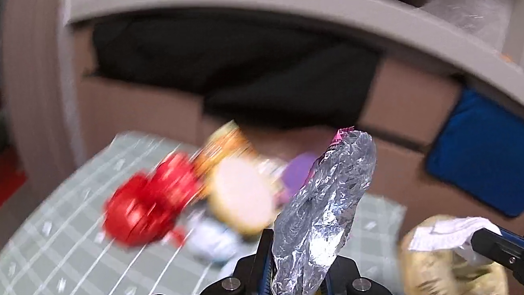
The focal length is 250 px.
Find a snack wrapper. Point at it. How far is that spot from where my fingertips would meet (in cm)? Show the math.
Where the fingertips would meet: pixel (295, 236), depth ≈ 13.1 cm
Snack wrapper: pixel (323, 222), depth ≈ 9.6 cm
Ahead = object depth - fingertip depth = 9.6 - 13.1 = -3.5 cm
Right of the fingertips ≈ 1.1 cm
Down from the fingertips ≈ -1.5 cm
Total distance = √(ahead² + right² + down²) = √((-3.5)² + 1.1² + (-1.5)²) = 4.0 cm
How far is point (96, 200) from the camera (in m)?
0.301
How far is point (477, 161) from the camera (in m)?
0.389
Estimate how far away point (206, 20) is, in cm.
35.3
